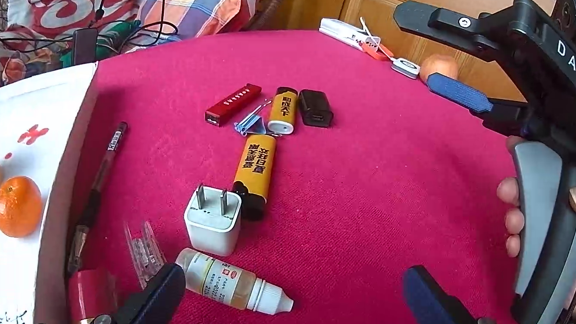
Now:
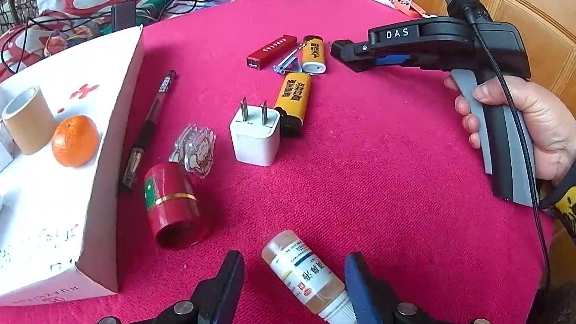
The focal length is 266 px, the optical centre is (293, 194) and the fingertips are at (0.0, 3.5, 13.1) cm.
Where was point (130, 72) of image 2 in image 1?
[79, 121]
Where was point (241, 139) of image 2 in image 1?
[197, 230]
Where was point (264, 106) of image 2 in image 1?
[224, 191]
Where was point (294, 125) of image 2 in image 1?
[256, 205]
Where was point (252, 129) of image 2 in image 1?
[209, 220]
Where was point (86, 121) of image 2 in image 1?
[28, 186]
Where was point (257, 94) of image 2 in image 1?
[215, 160]
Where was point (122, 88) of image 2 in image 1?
[69, 141]
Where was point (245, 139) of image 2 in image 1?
[201, 230]
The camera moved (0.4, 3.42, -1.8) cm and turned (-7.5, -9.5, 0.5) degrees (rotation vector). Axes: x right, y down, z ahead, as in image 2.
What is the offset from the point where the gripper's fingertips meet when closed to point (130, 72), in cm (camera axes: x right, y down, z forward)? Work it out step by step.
In image 1: (79, 121)
Lens distortion: too large to triangulate
Depth ≈ 18.0 cm
Right of the camera ≈ -14.1 cm
Down from the camera ≈ -10.6 cm
From the fingertips = (right, down, depth) − fingertips = (-14.1, -10.6, 18.0) − (0.0, 3.5, 13.1) = (-14.1, -14.1, 4.9) cm
Between the fingers? no
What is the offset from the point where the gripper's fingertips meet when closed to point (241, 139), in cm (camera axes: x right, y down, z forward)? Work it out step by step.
In image 1: (197, 230)
Lens distortion: small
Without the rotation = (197, 230) rotated by (7.5, 9.5, -0.5) degrees = (245, 195)
Shift in y = 195 − 139 = 56 px
Pixels from centre = 195 − 194 = 1 px
Depth = (focal length × move down − pixels from centre × move ahead) / shift = (266 × 3.42 − 1 × (-1.8)) / 56 = (909.72 − (-1.8)) / 56 = 911.52 / 56 = 16.3 cm
Right of the camera ≈ -3.3 cm
Down from the camera ≈ -3.5 cm
From the fingertips = (right, down, depth) − fingertips = (-3.3, -3.5, 16.3) − (0.0, 3.5, 13.1) = (-3.3, -7.0, 3.2) cm
Between the fingers? no
